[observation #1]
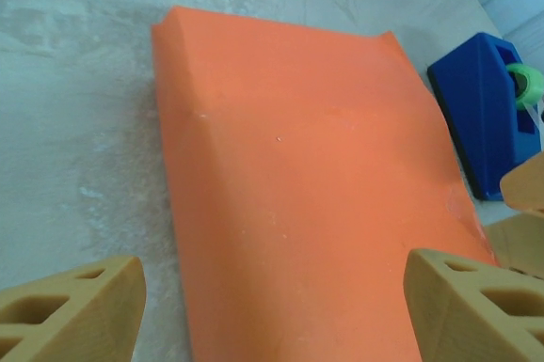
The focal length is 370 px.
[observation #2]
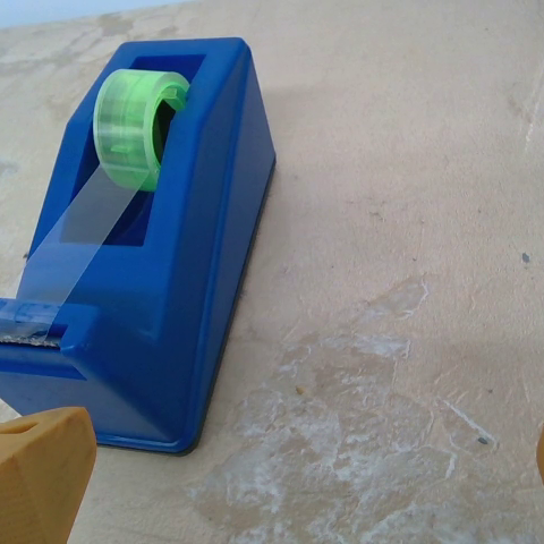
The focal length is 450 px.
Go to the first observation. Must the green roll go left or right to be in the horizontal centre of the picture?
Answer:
left
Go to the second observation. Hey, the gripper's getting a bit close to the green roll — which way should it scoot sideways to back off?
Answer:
right
